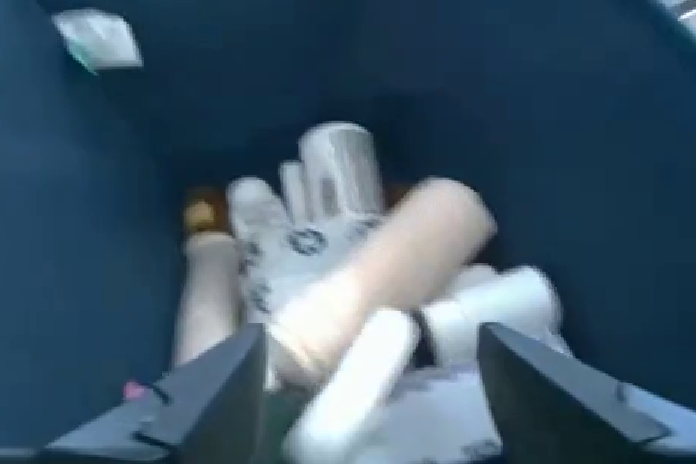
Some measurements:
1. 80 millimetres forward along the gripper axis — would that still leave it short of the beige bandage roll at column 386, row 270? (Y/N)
Y
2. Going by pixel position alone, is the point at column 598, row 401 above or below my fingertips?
below
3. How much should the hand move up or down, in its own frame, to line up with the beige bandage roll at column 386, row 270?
down: 42 millimetres
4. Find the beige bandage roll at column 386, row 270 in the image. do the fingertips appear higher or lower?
lower
